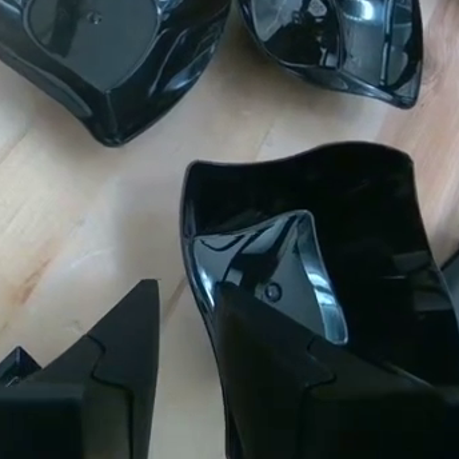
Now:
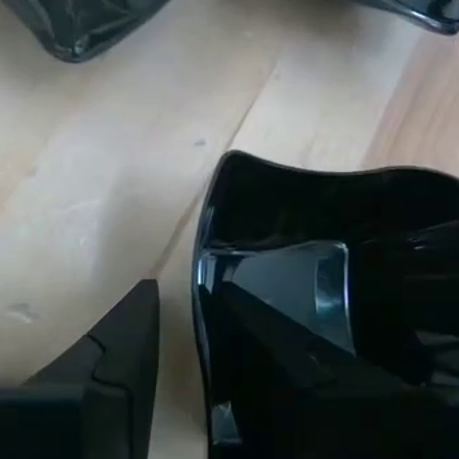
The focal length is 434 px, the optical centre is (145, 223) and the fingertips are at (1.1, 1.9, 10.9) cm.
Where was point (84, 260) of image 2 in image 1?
[120, 288]
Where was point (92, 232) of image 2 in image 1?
[126, 266]
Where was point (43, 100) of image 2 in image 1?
[89, 171]
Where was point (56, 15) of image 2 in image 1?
[99, 111]
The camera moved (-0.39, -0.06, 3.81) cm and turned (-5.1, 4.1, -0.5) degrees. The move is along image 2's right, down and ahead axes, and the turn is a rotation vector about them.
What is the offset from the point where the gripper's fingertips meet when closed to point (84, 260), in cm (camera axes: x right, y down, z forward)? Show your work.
Same point in image 1: (120, 288)
Lens distortion: small
With the camera's turn undone = (120, 288) rotated by (5.1, -4.1, 0.5) degrees = (89, 249)
Parallax in y = 249 - 260 = -11 px
Pixels from centre = 249 - 223 = 26 px
Depth = (focal length * move down - pixels from centre * move ahead) / parallax = (434 * (-0.06) - 26 * 3.81) / (-11) = (-26.04 - 99.06) / (-11) = -125.1 / (-11) = 11.4 cm
Right of the camera = (x - centre x) * depth / focal length = (84 - 145) * 11.4 / 434 = -1.6 cm
Down from the camera = (y - centre y) * depth / focal length = (260 - 223) * 11.4 / 434 = 1.0 cm
Offset = (right, down, depth) - fingertips = (-1.6, 1.0, 11.4) - (1.1, 1.9, 10.9) = (-2.7, -0.9, 0.5) cm
Between the fingers? maybe
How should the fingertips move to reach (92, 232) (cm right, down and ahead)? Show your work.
Same point in image 1: (126, 266)
Lens distortion: small
With the camera's turn undone = (126, 266) rotated by (5.1, -4.1, 0.5) degrees = (95, 227)
Parallax in y = 227 - 232 = -5 px, too small to triangulate
Depth by eye ≈ 11.8 cm
Right of the camera = (x - centre x) * depth / focal length = (92 - 145) * 11.8 / 434 = -1.4 cm
Down from the camera = (y - centre y) * depth / focal length = (232 - 223) * 11.8 / 434 = 0.2 cm
Offset = (right, down, depth) - fingertips = (-1.4, 0.2, 11.8) - (1.1, 1.9, 10.9) = (-2.5, -1.7, 0.9) cm
Between the fingers? maybe
